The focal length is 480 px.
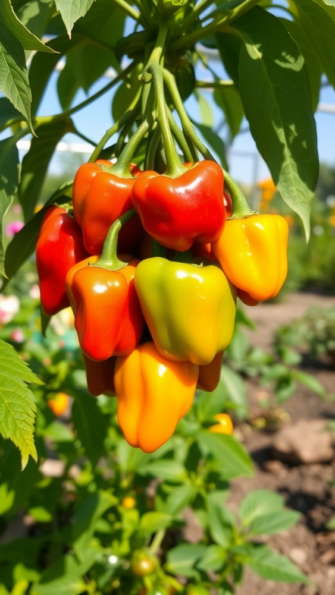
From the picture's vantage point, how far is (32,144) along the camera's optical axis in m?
0.69

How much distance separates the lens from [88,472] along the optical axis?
1408 millimetres

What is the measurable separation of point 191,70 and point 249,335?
3840mm

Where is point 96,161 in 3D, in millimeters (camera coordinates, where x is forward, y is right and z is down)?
(548, -82, -156)

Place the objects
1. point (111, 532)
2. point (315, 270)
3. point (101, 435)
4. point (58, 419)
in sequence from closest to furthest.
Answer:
point (101, 435), point (111, 532), point (58, 419), point (315, 270)

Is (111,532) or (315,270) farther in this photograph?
(315,270)

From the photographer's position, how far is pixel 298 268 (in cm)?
682

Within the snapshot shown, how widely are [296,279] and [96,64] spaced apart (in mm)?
6155

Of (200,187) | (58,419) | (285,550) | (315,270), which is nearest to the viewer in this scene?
(200,187)

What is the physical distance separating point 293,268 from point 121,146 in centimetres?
636

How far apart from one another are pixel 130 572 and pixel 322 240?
7.31 meters

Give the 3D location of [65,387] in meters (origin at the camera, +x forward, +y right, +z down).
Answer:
(1.07, -0.23, 0.20)

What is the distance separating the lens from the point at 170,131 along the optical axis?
0.48 metres

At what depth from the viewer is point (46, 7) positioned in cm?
56

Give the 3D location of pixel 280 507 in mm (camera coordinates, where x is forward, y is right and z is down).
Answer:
(1308, 310, 576)

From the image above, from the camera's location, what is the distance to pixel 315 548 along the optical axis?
5.71ft

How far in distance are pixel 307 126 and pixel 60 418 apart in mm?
2188

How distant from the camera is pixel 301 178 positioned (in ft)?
1.89

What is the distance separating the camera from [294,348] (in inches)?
149

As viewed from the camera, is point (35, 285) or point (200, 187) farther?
point (35, 285)

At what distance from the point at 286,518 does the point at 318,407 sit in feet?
5.72

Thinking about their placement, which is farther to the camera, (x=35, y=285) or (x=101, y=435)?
(x=35, y=285)

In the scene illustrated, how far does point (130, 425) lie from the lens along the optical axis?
0.55m
